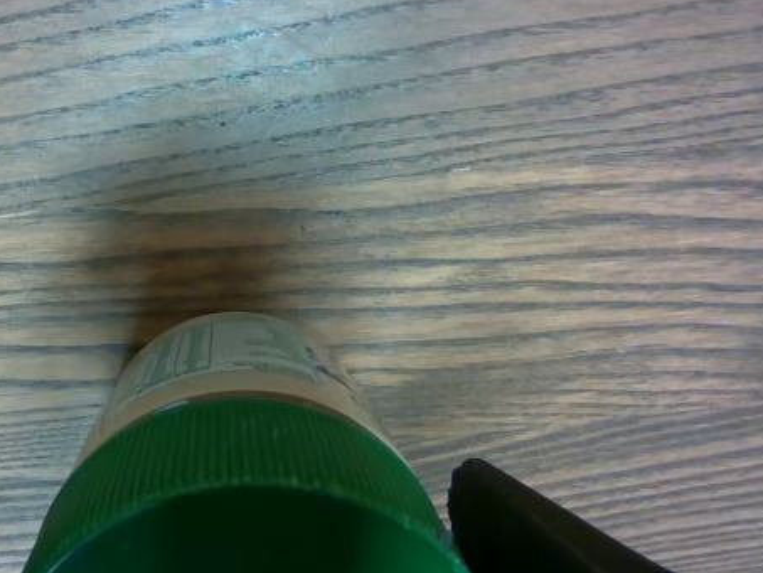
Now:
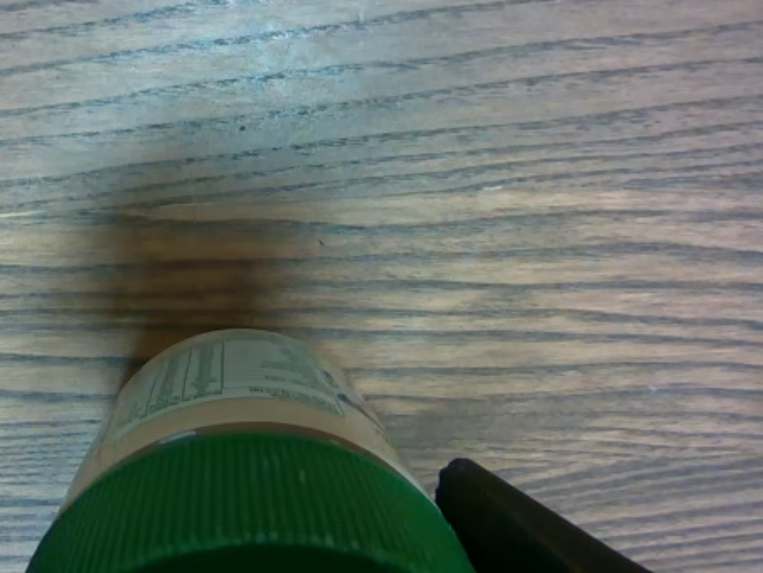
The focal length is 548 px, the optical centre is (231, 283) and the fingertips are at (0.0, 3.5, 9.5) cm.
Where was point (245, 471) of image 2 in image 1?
[226, 429]
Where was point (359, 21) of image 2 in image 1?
[328, 17]
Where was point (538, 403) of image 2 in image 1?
[513, 370]
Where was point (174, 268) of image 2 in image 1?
[165, 259]
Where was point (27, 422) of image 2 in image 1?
[36, 408]
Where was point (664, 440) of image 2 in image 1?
[634, 399]
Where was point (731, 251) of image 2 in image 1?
[689, 219]
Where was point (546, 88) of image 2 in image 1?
[507, 72]
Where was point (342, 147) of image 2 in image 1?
[318, 137]
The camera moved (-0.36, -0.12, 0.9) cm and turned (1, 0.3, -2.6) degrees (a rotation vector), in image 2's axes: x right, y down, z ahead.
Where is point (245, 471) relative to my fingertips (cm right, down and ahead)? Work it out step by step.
Same point in image 1: (226, 429)
Lens distortion: small
Corrected for the turn = (226, 429) rotated by (-1, -0.3, 2.6) degrees = (216, 439)
Parallax in y = 439 − 471 = -32 px
Pixels from centre = 439 − 283 = 156 px
Depth = (focal length × move down − pixels from centre × move ahead) / parallax = (548 × (-0.12) − 156 × 0.9) / (-32) = (-65.76 − 140.4) / (-32) = -206.16 / (-32) = 6.4 cm
Right of the camera = (x − centre x) × depth / focal length = (245 − 231) × 6.4 / 548 = 0.2 cm
Down from the camera = (y − centre y) × depth / focal length = (471 − 283) × 6.4 / 548 = 2.2 cm
From the fingertips = (right, down, depth) − fingertips = (0.2, 2.2, 6.4) − (0.0, 3.5, 9.5) = (0.2, -1.3, -3.1) cm
If I closed now, would that point be between the fingertips? no
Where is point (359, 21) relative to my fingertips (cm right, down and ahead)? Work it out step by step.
Same point in image 1: (328, 17)
Lens distortion: small
Corrected for the turn = (328, 17) rotated by (-1, -0.3, 2.6) degrees = (336, 34)
Parallax in x = 336 − 359 = -23 px
Pixels from centre = 336 − 231 = 105 px
Depth = (focal length × move right − pixels from centre × move ahead) / parallax = (548 × (-0.36) − 105 × 0.9) / (-23) = (-197.28 − 94.5) / (-23) = -291.78 / (-23) = 12.7 cm
Right of the camera = (x − centre x) × depth / focal length = (359 − 231) × 12.7 / 548 = 3.0 cm
Down from the camera = (y − centre y) × depth / focal length = (21 − 283) × 12.7 / 548 = -6.1 cm
From the fingertips = (right, down, depth) − fingertips = (3.0, -6.1, 12.7) − (0.0, 3.5, 9.5) = (3.0, -9.6, 3.2) cm
If I closed now, would that point be between the fingertips? no
